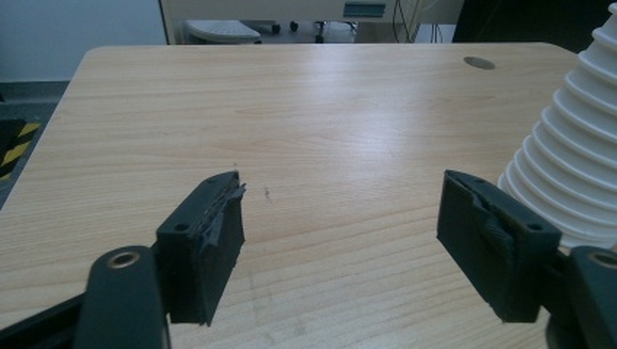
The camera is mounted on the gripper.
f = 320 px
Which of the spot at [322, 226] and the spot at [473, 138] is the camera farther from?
spot at [473, 138]
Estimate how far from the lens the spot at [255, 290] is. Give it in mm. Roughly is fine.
179
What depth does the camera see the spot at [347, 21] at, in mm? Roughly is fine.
1540
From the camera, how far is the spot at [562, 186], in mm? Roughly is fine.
206
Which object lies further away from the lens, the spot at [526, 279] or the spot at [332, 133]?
spot at [332, 133]
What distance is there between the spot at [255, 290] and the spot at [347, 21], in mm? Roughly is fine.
1603
